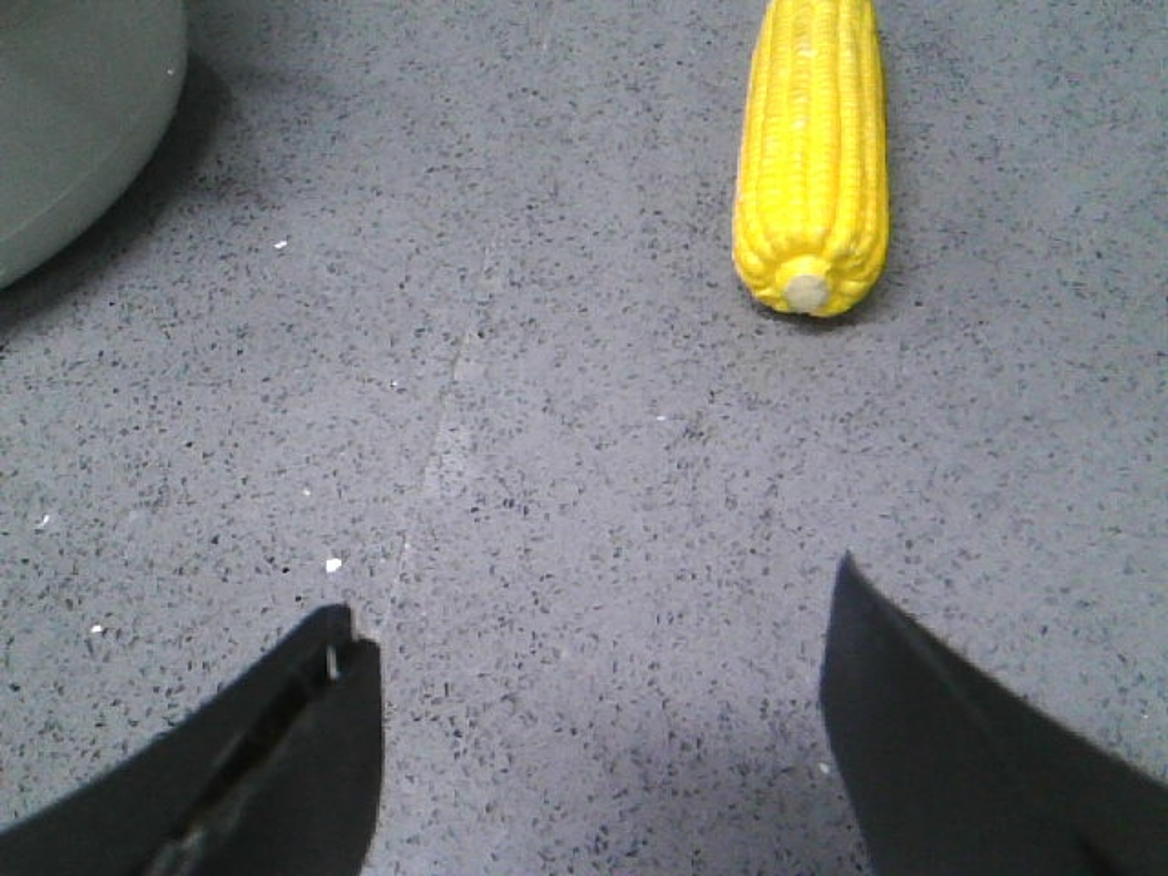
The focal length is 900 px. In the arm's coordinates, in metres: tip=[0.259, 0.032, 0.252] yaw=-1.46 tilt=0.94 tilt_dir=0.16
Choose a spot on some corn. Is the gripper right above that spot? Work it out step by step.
Corn: pixel (813, 174)
Spot straight below the gripper: (638, 835)
Gap right in the image ≈ 0.064 m
Gap up in the image ≈ 0.180 m
Image right, in the arm's axes = (cos(yaw), sin(yaw)) = (cos(-1.46), sin(-1.46)) = (0.111, -0.994)
Image up, in the arm's axes = (-sin(yaw), cos(yaw)) = (0.994, 0.111)
Move = gap right × image right + gap up × image up = 0.064 × (0.111, -0.994) + 0.180 × (0.994, 0.111) = (0.186, -0.044) m
Target = tip + move = (0.259, 0.032) + (0.186, -0.044) = (0.445, -0.012) m
Distance to move = √(0.186² + (-0.044)²) = 0.191 m
Lined up (within 0.02 m)? 0.191 ≥ 0.02, so no
